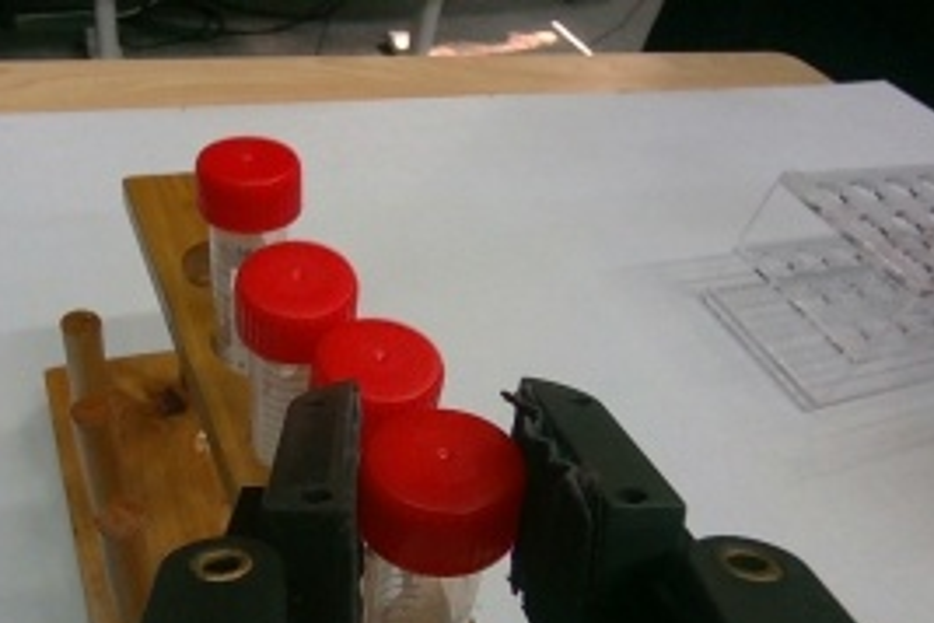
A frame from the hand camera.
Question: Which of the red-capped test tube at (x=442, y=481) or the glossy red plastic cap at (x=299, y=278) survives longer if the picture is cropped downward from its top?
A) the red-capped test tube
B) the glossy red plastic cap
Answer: A

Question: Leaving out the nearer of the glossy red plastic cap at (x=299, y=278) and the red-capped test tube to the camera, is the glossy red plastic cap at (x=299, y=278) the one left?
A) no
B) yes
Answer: B

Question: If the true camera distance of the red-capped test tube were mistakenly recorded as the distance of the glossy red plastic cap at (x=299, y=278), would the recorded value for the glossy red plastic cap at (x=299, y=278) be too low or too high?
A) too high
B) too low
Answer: B

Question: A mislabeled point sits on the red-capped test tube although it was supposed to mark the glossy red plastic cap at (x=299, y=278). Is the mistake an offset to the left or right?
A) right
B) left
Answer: A

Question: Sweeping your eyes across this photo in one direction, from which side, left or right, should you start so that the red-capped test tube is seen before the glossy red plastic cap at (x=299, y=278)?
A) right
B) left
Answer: A

